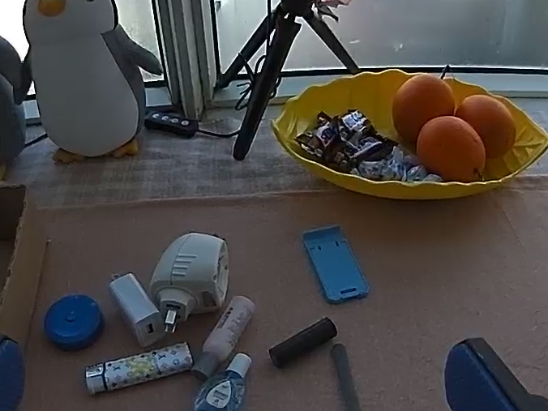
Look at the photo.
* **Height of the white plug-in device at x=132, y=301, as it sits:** 3.5 centimetres
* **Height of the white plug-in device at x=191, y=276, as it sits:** 5.3 centimetres
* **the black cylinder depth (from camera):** 35.8 centimetres
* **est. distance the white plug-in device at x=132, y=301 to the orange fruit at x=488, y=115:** 40.1 centimetres
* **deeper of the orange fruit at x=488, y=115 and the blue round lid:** the orange fruit
